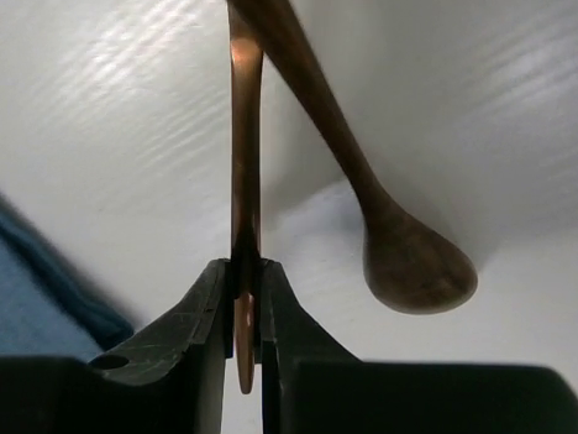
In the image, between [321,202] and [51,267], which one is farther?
[51,267]

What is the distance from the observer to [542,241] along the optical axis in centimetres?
15.8

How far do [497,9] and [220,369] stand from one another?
111 mm

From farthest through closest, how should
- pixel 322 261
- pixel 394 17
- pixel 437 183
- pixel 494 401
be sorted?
pixel 322 261, pixel 437 183, pixel 394 17, pixel 494 401

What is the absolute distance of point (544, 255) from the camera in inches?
6.33

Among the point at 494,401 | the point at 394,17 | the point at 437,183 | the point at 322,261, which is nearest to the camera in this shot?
the point at 494,401

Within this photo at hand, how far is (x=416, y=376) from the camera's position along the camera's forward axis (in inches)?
1.31

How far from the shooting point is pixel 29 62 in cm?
13.8

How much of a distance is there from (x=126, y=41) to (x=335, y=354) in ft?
0.338

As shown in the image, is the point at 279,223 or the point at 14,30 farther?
the point at 279,223

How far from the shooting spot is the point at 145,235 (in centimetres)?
17.4

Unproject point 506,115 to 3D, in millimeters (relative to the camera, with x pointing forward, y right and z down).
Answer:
(134, 59, -28)

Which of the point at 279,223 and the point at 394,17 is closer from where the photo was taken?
the point at 394,17

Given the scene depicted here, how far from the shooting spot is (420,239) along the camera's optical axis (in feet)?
0.510

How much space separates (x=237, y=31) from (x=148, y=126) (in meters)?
0.047

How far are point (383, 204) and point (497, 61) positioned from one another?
50 mm

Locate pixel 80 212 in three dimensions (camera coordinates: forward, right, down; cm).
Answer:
(17.0, -7.5, -0.2)

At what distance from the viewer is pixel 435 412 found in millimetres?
32

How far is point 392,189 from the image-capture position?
0.497 feet

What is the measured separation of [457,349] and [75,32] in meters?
0.173

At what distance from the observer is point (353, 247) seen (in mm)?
167

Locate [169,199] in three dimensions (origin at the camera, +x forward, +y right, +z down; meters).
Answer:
(0.163, -0.040, -0.006)

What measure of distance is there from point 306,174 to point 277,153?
1.1 centimetres
